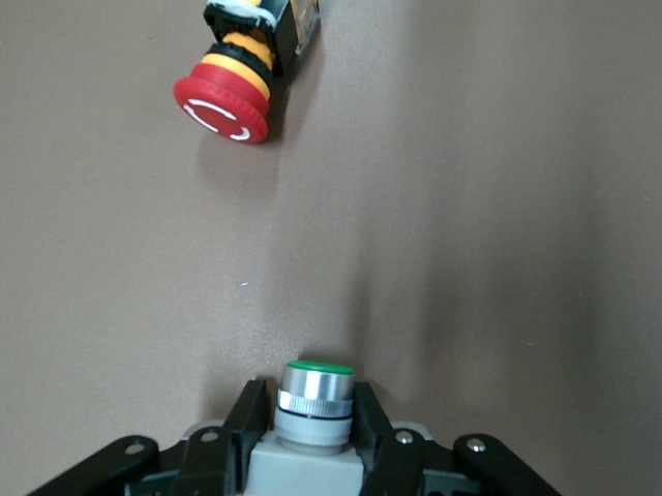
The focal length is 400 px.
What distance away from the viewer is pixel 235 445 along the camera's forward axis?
0.392ft

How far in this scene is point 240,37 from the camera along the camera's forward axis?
149 millimetres

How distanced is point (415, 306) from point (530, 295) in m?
0.05

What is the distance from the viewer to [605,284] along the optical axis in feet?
0.52

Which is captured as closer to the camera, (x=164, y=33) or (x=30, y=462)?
(x=30, y=462)

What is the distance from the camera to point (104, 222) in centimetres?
17.7

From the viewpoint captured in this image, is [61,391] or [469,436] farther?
[61,391]

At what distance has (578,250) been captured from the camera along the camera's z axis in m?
0.16

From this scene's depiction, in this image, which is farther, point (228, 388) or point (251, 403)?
point (228, 388)

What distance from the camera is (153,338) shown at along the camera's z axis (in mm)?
168

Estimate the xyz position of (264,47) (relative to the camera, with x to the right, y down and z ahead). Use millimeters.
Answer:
(-27, -80, 154)

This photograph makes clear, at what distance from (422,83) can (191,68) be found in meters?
0.11

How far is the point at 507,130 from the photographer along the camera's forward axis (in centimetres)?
17.1

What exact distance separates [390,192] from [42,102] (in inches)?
6.63

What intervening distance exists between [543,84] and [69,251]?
0.22m

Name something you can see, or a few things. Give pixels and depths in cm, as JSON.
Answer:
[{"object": "grey-bodied green-capped button", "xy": [313, 408], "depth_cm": 13.0}]

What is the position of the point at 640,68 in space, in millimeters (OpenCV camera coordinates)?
(131, -79, 171)

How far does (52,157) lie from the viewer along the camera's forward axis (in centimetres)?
18.3
